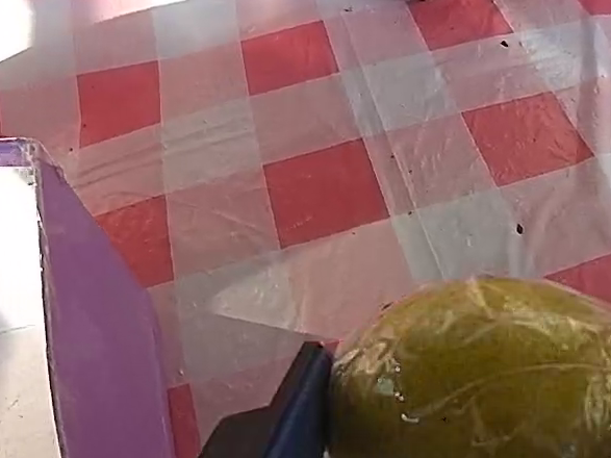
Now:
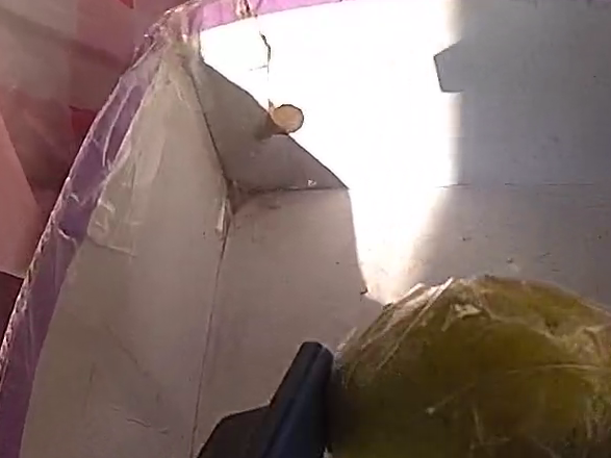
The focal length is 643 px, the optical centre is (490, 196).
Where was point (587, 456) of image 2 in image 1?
on the gripper
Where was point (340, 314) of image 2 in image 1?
out of view
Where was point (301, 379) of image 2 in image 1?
on the gripper
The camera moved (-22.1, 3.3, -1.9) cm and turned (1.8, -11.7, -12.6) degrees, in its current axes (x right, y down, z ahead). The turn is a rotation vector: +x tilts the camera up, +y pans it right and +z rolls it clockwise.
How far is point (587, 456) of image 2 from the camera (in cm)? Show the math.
Match in image 1: it moves with the camera, so can't triangulate
Depth ~ 9.4 cm
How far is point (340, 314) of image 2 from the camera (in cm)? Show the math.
Match in image 1: out of view, so can't triangulate
Depth ~ 27.6 cm
